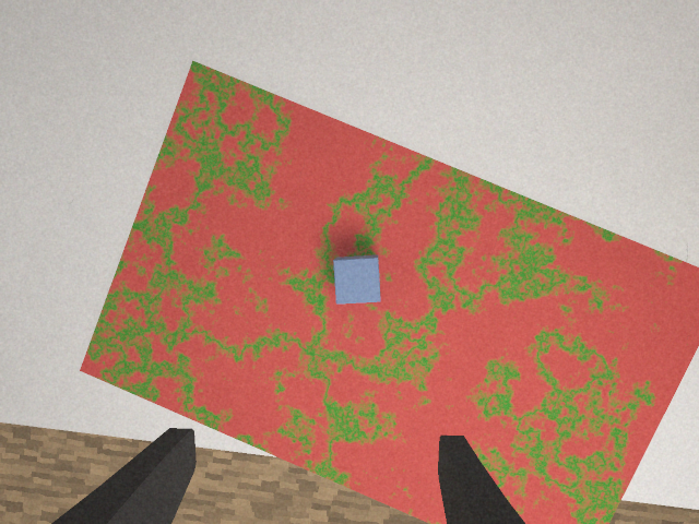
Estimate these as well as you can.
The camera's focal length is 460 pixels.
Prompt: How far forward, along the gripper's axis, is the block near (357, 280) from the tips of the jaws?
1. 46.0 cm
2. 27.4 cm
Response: 2

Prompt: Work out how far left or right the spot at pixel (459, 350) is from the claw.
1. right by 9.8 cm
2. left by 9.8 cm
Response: 1

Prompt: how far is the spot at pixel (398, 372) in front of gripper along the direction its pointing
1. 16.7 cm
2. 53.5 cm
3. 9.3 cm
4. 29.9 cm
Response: 4

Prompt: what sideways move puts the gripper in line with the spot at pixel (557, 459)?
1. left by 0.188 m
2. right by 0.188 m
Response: 2

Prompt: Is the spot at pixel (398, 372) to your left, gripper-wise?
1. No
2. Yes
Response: 1

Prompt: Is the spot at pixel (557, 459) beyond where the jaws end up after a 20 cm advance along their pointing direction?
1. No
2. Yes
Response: 2

